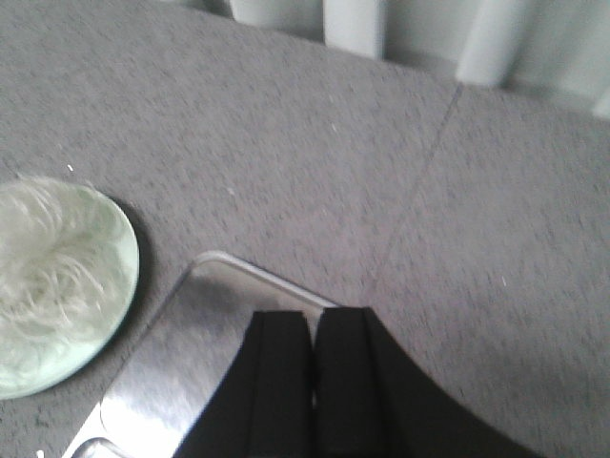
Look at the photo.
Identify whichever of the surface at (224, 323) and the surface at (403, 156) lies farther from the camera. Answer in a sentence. Comparing the surface at (224, 323) with the surface at (403, 156), the object at greater depth is the surface at (403, 156).
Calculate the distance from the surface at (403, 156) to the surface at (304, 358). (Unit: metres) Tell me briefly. Straight-line distance, the surface at (403, 156) to the surface at (304, 358): 0.367m.
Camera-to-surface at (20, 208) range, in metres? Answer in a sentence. The distance between the lens and the surface at (20, 208) is 0.356m.
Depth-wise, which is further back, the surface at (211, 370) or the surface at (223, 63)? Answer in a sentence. Of the surface at (211, 370) and the surface at (223, 63), the one sitting further away is the surface at (223, 63).
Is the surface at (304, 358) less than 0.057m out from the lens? No.
